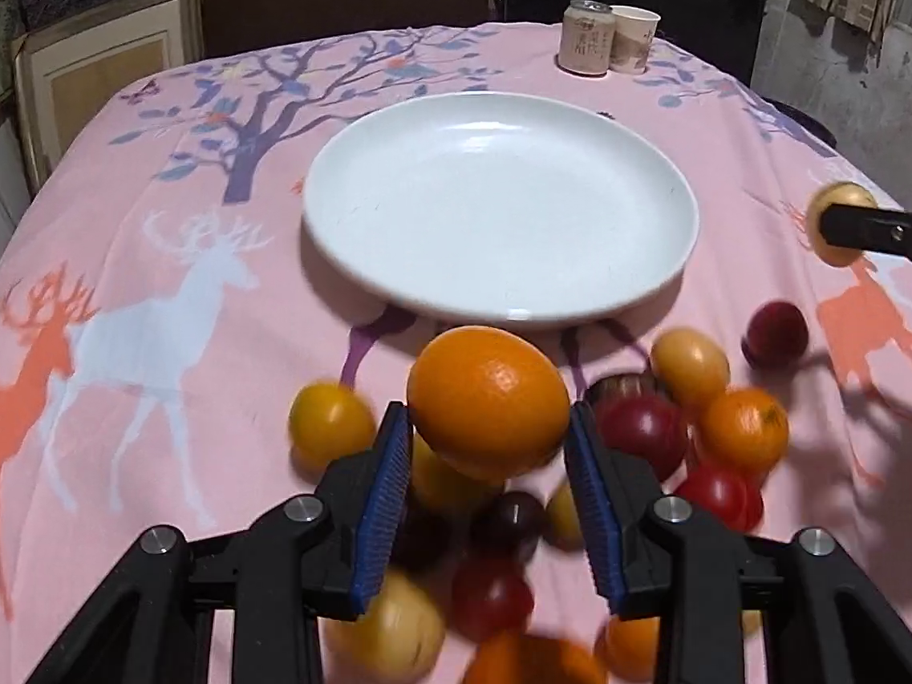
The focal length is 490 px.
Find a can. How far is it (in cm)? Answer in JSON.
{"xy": [589, 22], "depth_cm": 51.7}
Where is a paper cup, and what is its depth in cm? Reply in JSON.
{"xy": [634, 25], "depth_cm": 53.7}
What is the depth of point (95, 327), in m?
0.23
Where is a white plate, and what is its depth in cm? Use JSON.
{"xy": [468, 206], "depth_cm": 33.3}
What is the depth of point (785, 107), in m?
1.45
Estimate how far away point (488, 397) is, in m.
0.11
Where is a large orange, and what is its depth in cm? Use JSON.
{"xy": [486, 398], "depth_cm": 10.9}
